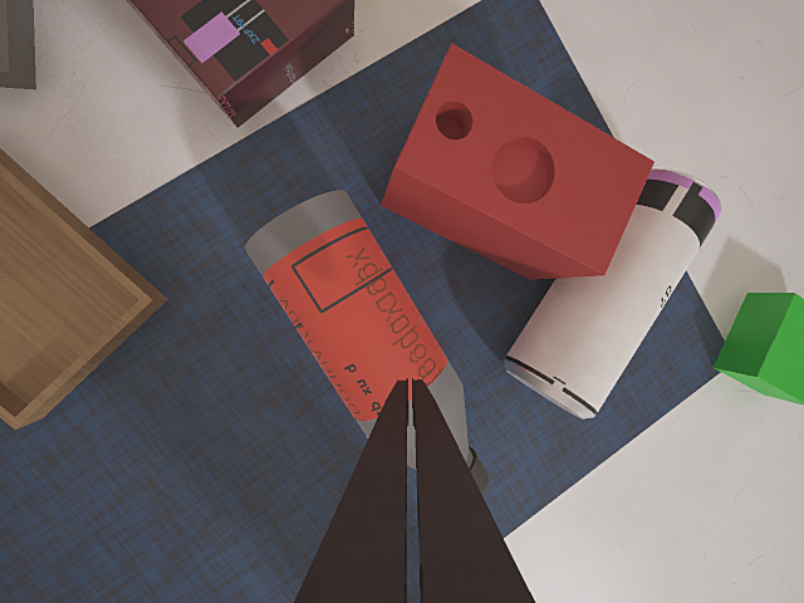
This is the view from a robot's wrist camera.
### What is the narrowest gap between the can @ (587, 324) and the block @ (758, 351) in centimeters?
7.8 cm

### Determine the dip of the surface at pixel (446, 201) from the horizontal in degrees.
89°

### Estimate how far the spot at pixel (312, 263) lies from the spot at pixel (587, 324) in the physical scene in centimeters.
13.4 cm

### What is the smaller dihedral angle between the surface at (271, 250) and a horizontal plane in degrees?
33°

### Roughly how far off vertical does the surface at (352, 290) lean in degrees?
80°

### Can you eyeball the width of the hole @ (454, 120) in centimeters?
1.5 cm

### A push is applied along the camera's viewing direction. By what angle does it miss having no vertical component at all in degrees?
82°

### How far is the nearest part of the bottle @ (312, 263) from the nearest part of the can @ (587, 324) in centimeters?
2.8 cm

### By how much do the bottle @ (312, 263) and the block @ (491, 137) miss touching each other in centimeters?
1.7 cm

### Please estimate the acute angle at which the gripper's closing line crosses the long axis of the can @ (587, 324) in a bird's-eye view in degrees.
55°

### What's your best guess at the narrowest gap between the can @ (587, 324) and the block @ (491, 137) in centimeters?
0.4 cm

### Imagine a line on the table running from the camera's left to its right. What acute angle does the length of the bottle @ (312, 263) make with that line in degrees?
59°

